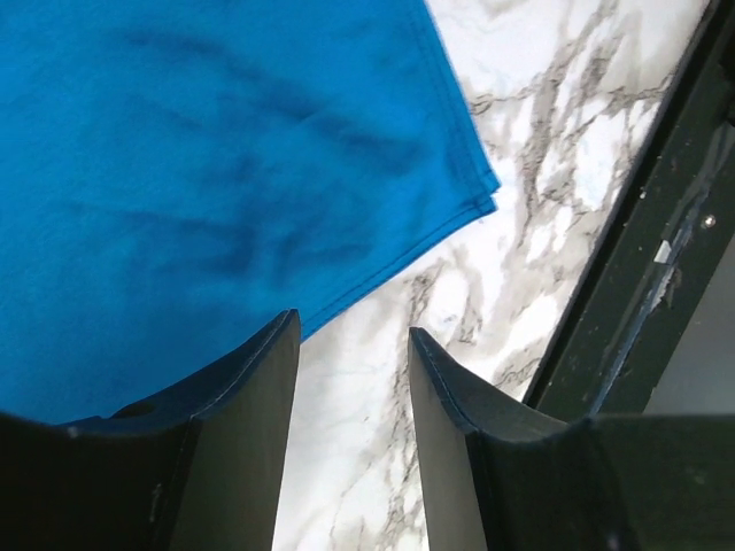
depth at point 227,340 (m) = 0.185
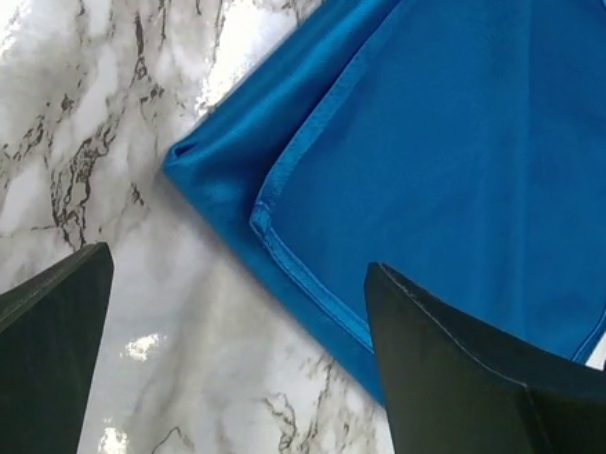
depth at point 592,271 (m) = 0.310
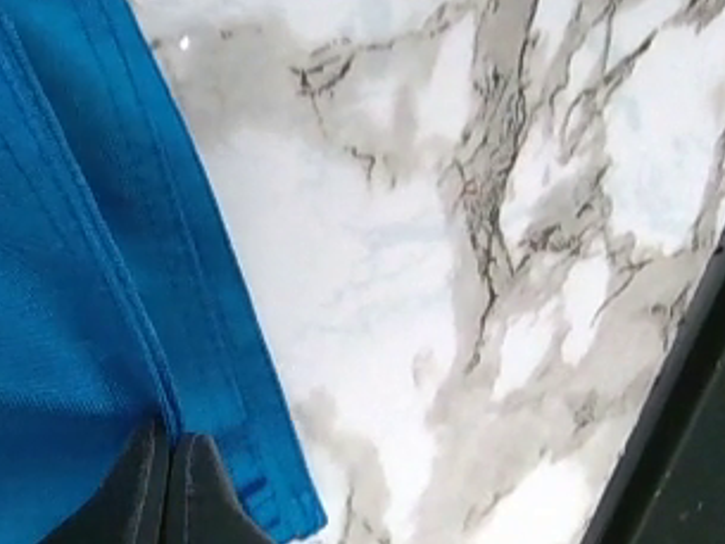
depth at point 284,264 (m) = 0.190
